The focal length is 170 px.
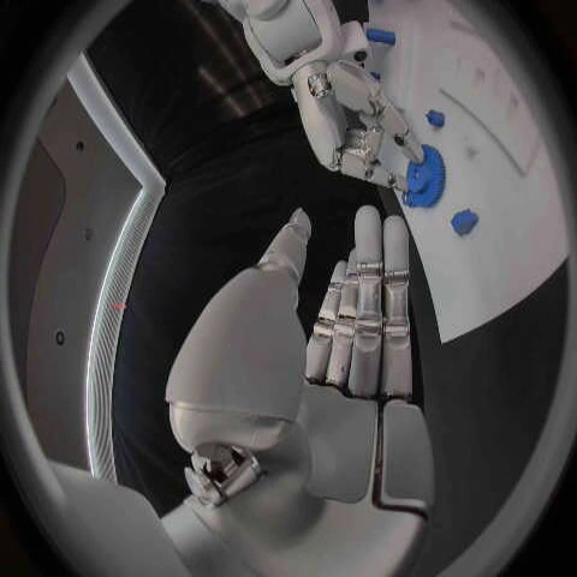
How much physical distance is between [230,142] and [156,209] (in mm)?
767

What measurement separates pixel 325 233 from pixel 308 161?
0.411 m

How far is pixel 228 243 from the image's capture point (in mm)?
719

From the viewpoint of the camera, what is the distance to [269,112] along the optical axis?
2.916 ft

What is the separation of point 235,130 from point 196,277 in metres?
0.918

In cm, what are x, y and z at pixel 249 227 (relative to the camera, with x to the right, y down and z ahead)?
(-19.1, -22.8, 71.8)

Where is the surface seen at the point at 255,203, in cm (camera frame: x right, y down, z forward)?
(-17.7, -34.1, 75.9)

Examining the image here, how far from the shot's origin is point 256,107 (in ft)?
2.798

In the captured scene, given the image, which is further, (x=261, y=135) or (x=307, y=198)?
(x=261, y=135)

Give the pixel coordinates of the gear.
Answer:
(423, 179)

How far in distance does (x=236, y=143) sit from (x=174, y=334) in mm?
1115

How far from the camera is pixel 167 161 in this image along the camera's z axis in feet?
3.226

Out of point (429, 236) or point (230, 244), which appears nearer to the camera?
point (429, 236)

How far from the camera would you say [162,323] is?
26.92 inches

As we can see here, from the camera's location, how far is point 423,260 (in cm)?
16.5

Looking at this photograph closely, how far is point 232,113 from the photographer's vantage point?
856mm

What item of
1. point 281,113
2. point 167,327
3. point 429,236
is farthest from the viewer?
point 281,113

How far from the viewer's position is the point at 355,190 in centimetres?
64.6
